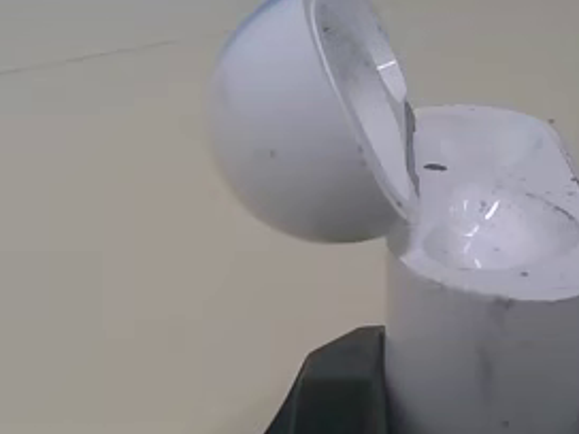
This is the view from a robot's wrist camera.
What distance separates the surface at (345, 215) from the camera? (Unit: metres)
0.072 m
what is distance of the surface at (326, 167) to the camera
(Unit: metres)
0.069 m
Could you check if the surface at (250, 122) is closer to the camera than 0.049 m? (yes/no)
no
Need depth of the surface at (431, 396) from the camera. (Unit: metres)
0.072 m
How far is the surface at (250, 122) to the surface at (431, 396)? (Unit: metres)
0.028 m
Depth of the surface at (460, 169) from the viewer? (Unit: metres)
0.079 m
